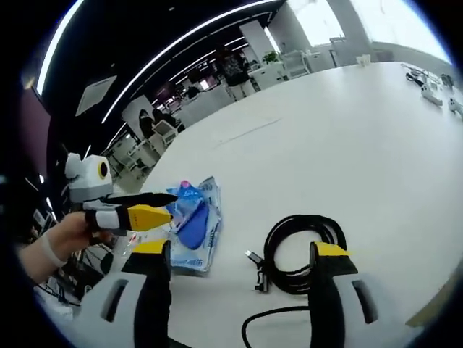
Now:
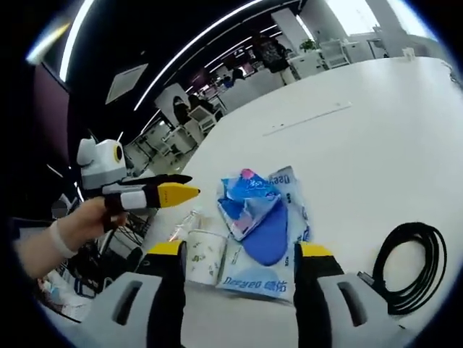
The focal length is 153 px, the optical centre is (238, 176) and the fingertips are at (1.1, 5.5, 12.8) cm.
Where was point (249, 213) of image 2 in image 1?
[180, 212]
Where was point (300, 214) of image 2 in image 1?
[215, 212]
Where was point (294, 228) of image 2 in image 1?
[210, 222]
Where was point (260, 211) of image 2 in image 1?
[188, 211]
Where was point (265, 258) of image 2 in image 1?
[190, 244]
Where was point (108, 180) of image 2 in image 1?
[92, 195]
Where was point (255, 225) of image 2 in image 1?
[185, 221]
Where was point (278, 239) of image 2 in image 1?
[199, 230]
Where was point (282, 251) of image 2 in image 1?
[201, 238]
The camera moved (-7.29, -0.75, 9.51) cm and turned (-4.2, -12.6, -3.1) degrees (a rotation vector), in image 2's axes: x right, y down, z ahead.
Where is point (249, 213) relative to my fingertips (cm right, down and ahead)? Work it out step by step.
In image 1: (180, 212)
Lens distortion: too large to triangulate
Estimated depth ≈ 22.1 cm
Right of the camera ≈ 1.6 cm
Down from the camera ≈ 5.5 cm
From the fingertips = (right, down, depth) - fingertips = (1.6, 5.5, 22.1) - (1.1, 5.5, 12.8) = (0.5, 0.0, 9.3) cm
Between the fingers? no
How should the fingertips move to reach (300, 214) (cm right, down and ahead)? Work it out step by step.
In image 1: (215, 212)
Lens distortion: too large to triangulate
Estimated depth ≈ 20.6 cm
Right of the camera ≈ 9.1 cm
Down from the camera ≈ 5.7 cm
From the fingertips = (right, down, depth) - fingertips = (9.1, 5.7, 20.6) - (1.1, 5.5, 12.8) = (8.0, 0.2, 7.8) cm
Between the fingers? no
